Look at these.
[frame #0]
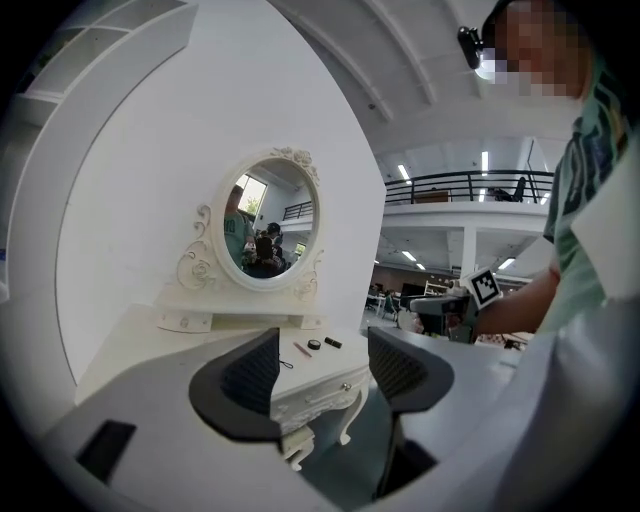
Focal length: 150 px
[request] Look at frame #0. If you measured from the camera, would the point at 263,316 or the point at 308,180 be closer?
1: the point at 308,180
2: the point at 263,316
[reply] 2
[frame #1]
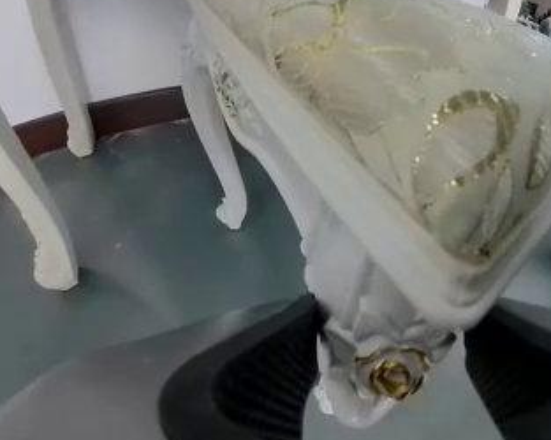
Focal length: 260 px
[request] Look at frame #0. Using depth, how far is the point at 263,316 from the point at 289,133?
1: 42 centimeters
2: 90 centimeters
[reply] 2
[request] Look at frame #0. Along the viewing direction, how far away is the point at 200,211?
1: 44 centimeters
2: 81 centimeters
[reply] 1
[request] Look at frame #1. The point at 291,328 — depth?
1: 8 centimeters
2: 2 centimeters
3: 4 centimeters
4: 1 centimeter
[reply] 1
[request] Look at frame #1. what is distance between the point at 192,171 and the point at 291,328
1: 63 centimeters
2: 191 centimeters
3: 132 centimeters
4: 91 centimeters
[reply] 1
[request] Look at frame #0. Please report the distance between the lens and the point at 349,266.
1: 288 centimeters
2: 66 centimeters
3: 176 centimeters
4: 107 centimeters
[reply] 4
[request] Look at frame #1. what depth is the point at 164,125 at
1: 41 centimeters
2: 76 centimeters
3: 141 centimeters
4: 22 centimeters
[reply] 2
